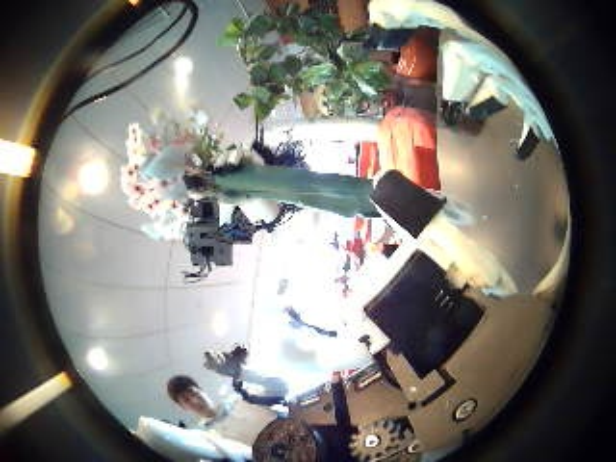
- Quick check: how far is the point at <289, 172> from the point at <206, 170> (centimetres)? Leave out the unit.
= 11.7
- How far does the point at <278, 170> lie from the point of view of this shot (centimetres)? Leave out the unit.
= 13.6
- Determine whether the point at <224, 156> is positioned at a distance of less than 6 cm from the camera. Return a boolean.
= False
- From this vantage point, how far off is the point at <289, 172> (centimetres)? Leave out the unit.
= 13.3
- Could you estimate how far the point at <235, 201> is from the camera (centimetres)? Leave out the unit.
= 15.6
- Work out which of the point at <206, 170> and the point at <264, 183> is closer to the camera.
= point at <264, 183>
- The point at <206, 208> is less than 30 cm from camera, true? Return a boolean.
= True
